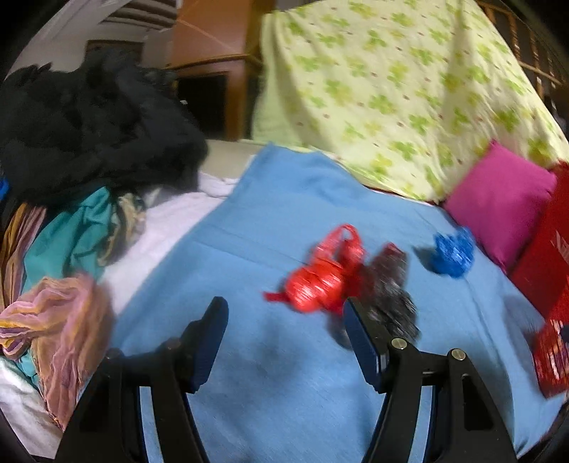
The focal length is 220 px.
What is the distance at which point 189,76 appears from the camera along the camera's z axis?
0.693 meters

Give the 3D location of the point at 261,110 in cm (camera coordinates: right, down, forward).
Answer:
(-10.6, -63.4, 90.3)

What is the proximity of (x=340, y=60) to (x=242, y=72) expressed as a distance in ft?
1.454

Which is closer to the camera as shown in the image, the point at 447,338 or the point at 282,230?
the point at 447,338

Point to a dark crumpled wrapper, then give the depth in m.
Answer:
[391,295], 0.202 m

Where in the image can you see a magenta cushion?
(498, 203)

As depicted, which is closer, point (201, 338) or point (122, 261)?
point (201, 338)

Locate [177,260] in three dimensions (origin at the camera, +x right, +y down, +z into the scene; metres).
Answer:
(-0.162, 0.027, 0.303)

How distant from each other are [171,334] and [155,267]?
0.124 meters

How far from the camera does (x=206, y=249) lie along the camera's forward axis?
1.089 ft

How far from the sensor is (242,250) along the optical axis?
0.340m

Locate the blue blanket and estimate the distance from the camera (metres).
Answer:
[277, 373], 0.186 metres

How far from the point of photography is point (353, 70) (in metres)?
0.705

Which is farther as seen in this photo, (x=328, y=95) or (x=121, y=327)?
(x=328, y=95)

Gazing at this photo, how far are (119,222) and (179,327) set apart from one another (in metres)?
0.264

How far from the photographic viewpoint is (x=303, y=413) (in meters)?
0.153

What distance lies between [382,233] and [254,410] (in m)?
0.406

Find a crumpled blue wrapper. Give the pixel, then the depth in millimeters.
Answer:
[452, 249], 303 millimeters

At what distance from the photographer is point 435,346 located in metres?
0.210

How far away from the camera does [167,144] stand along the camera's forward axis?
0.381 meters

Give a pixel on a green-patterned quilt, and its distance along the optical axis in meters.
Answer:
(398,82), 0.683 meters

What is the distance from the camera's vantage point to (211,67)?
2.179 feet

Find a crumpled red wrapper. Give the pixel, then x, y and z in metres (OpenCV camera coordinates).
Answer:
(322, 281), at (0.045, 0.044, 0.246)
